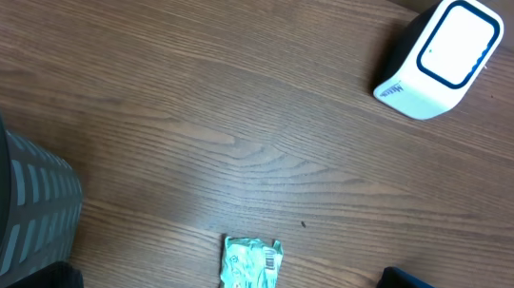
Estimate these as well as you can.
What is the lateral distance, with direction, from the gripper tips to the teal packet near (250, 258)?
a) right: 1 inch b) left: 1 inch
a) right: 1 inch
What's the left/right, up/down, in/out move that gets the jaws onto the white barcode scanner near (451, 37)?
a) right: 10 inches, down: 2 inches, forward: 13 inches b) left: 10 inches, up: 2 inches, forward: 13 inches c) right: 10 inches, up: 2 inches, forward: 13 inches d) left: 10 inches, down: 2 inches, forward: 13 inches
c) right: 10 inches, up: 2 inches, forward: 13 inches
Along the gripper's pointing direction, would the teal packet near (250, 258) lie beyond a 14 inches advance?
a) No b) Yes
a) No
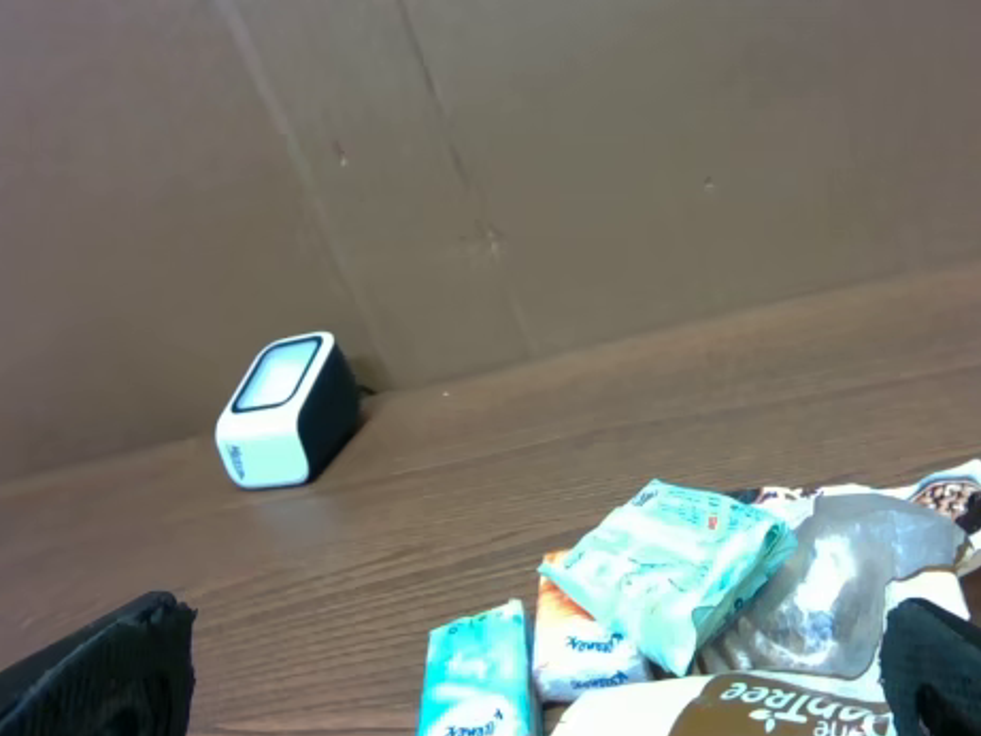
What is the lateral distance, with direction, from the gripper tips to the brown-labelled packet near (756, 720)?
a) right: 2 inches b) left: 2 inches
a) right: 2 inches
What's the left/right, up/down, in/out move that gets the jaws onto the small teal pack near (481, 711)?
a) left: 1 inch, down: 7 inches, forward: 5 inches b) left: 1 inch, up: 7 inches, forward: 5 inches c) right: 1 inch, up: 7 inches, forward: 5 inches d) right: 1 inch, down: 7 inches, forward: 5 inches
a) left: 1 inch, down: 7 inches, forward: 5 inches
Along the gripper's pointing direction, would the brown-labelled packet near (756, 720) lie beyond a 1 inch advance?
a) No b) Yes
b) Yes
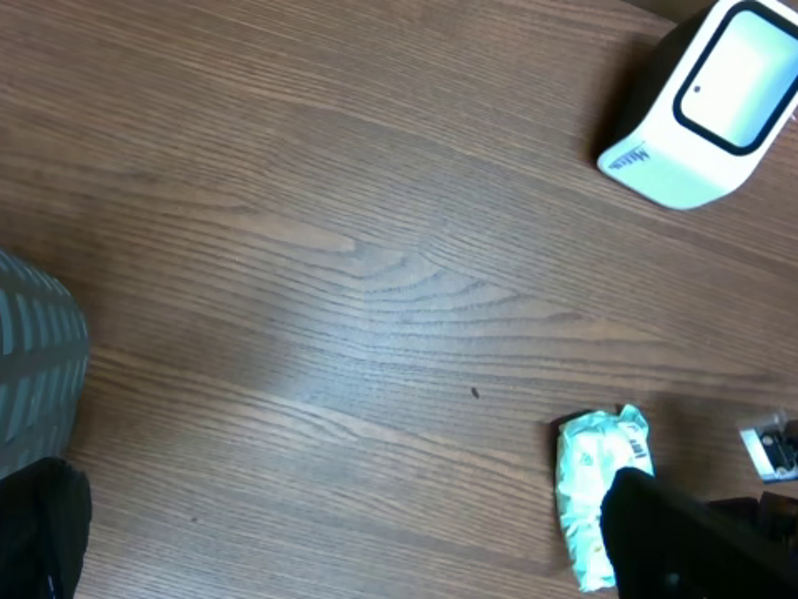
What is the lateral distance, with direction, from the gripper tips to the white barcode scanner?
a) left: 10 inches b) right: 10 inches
b) right: 10 inches
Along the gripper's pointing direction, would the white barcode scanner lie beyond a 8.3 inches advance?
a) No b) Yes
b) Yes
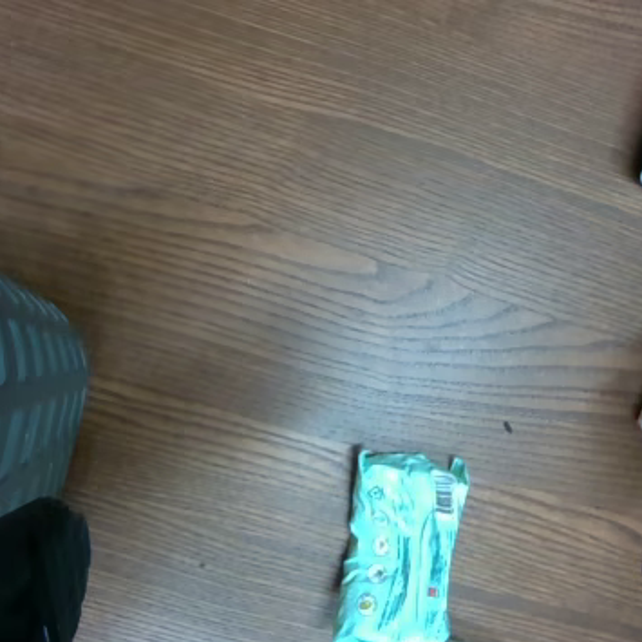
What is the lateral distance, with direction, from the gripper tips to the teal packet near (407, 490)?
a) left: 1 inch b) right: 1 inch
b) right: 1 inch
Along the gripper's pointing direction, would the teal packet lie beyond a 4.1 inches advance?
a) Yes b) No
a) Yes
